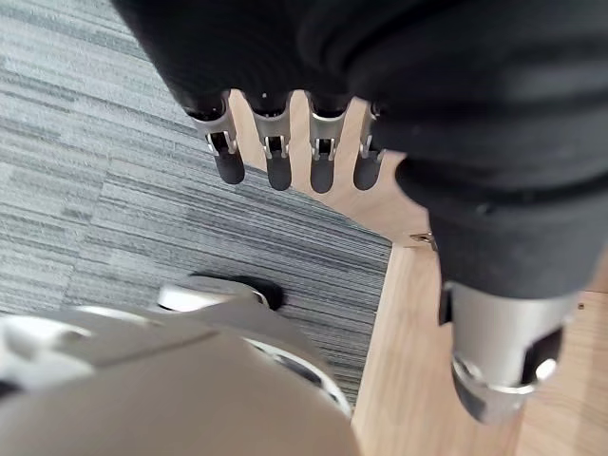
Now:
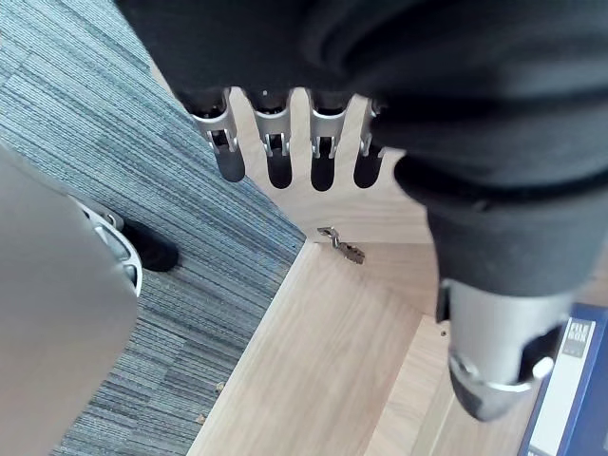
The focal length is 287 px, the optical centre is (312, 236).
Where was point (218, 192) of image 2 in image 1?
[298, 225]
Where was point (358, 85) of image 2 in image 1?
on the gripper
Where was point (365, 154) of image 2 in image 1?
on the gripper
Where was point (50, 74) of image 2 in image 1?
[132, 172]
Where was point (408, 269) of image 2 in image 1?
hidden
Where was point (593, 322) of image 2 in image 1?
out of view
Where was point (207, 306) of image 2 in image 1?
[318, 335]
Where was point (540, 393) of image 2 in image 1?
out of view
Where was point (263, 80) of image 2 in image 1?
on the gripper
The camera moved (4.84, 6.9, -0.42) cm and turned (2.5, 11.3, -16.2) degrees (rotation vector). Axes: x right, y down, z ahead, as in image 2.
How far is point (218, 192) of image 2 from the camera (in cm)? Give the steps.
Match in image 1: (298, 225)
Lens distortion: small
With the camera's turn undone = (298, 225) rotated by (-2.5, -11.3, 16.2) degrees = (243, 226)
Parallax in y = 226 - 192 = 34 px
Pixels from centre = 226 - 236 = -10 px
Depth = (focal length * move down - pixels from centre * move ahead) / parallax = (287 * 6.9 - (-10) * (-0.42)) / 34 = (1980.3 - 4.2) / 34 = 1976.1 / 34 = 58.1 cm
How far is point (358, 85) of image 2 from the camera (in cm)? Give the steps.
Match in image 1: it moves with the camera, so can't triangulate
Estimated depth ~ 5.3 cm
